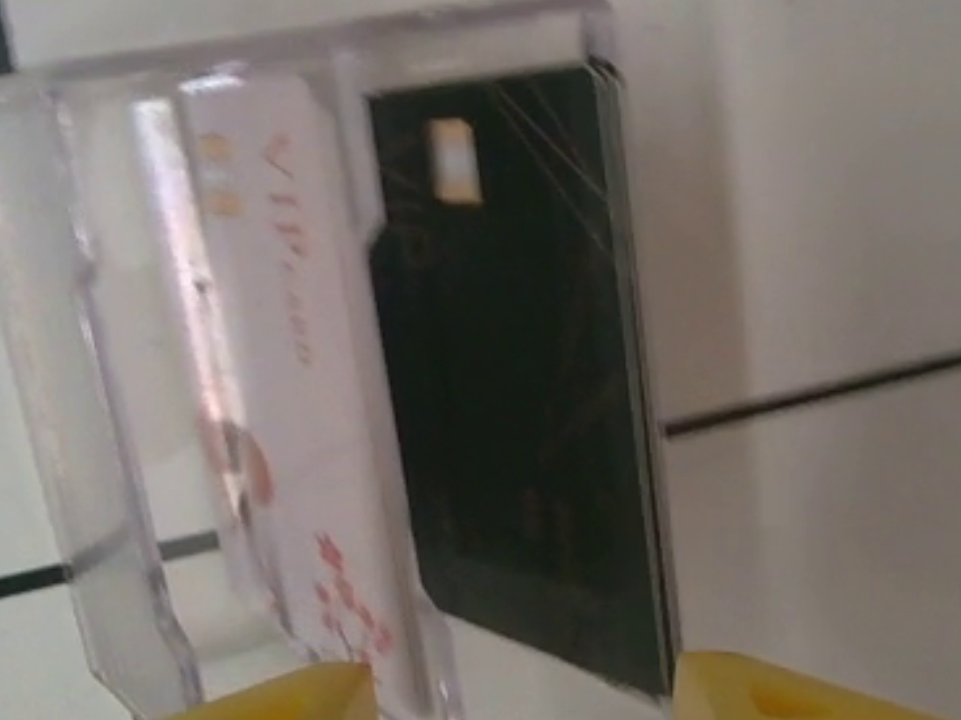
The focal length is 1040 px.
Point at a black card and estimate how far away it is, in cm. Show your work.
Location: (517, 399)
Edge pixels: (485, 76), (539, 649)
Apparent size = sqrt((539 - 485)^2 + (649 - 76)^2) = 576 px
Real size ≈ 8.5 cm
Distance from the camera = focal length * real size / apparent size = 1040 * 8.5 / 576 = 15.3 cm
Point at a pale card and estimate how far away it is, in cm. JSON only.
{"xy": [297, 399], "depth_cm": 14.5}
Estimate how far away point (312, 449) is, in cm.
14.6
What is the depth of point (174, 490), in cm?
18.0
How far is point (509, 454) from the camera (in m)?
0.150
